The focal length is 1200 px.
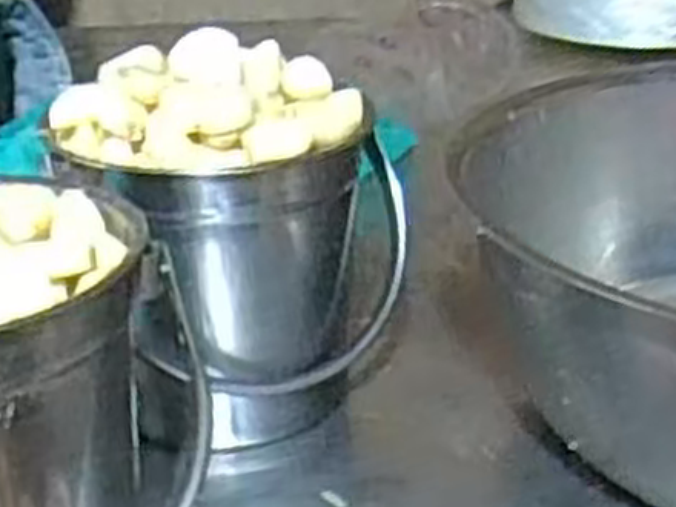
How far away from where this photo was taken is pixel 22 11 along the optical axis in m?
0.869

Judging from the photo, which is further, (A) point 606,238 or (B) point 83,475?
(A) point 606,238

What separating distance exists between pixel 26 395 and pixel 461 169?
0.844 feet

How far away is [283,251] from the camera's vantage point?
0.508 metres

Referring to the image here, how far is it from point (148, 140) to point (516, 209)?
0.584 ft

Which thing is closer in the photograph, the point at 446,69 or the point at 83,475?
the point at 83,475

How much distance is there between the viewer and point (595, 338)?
461 millimetres

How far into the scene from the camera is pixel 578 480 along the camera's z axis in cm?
47.6

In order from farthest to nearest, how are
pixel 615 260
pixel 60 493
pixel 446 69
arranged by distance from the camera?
pixel 446 69
pixel 615 260
pixel 60 493

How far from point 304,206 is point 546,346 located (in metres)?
0.116

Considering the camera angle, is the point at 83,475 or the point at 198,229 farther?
the point at 198,229

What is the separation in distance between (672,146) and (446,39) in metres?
0.313

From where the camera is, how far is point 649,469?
452mm

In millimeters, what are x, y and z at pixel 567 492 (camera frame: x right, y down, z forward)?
(92, 96, 472)

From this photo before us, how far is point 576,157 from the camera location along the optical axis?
0.544 metres

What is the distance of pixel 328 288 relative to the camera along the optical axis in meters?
0.524

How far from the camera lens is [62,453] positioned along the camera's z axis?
1.298 feet

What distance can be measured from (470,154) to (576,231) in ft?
0.214

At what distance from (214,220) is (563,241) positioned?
0.158 m

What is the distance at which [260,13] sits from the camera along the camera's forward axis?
4.204 ft

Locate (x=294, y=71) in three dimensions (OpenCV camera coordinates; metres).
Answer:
(-0.017, -0.075, 0.504)

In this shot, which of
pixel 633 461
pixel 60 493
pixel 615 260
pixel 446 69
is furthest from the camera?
pixel 446 69

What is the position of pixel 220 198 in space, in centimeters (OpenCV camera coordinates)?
(-4.7, -2.2, 49.4)
